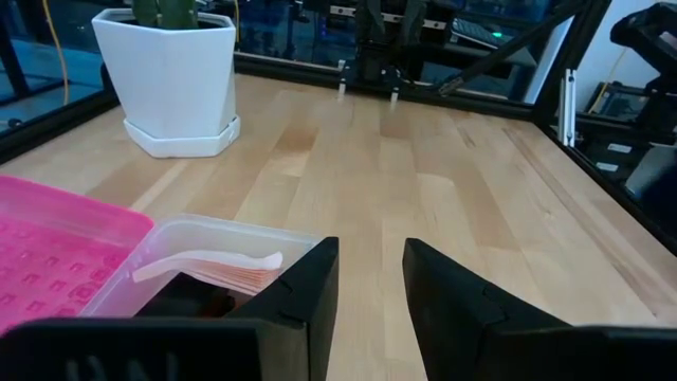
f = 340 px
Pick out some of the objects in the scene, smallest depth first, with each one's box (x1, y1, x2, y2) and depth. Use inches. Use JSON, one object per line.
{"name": "black plastic object", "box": [134, 273, 236, 318], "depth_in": 7.2}
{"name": "clear plastic container", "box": [80, 215, 321, 318], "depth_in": 7.2}
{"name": "pink plastic basket", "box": [0, 176, 153, 333], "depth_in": 9.4}
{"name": "white flower pot", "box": [92, 8, 240, 158], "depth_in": 13.6}

